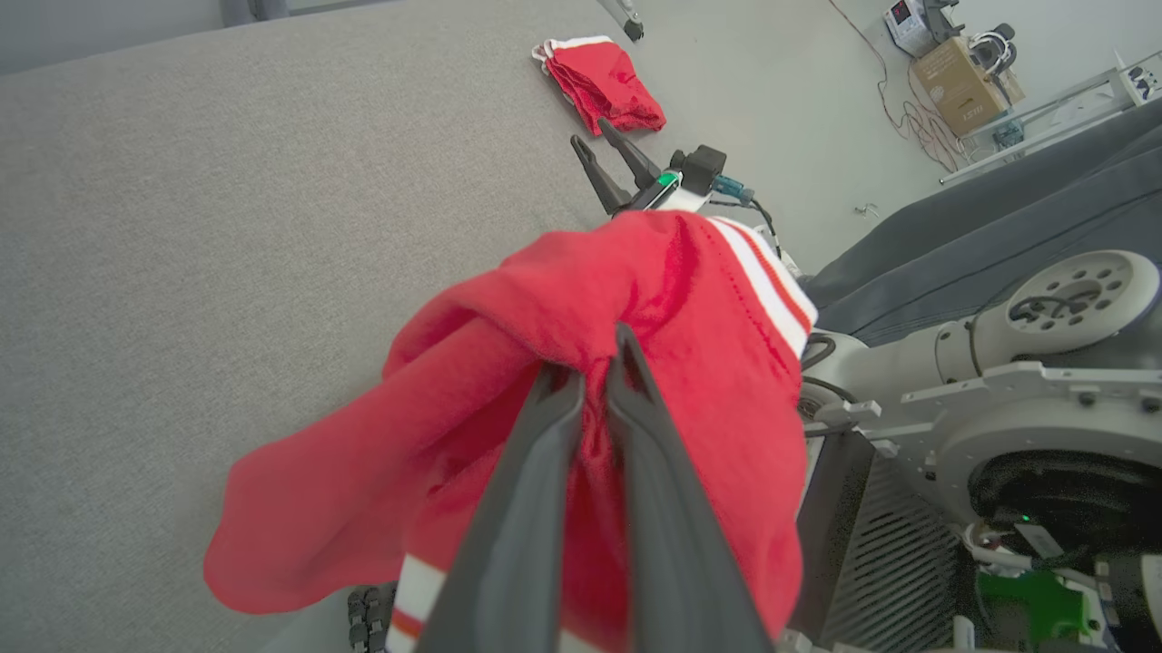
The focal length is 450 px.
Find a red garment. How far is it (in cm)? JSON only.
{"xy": [586, 62], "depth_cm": 63.2}
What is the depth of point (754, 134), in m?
1.484
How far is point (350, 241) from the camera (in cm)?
41.2
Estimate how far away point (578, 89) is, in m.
0.609
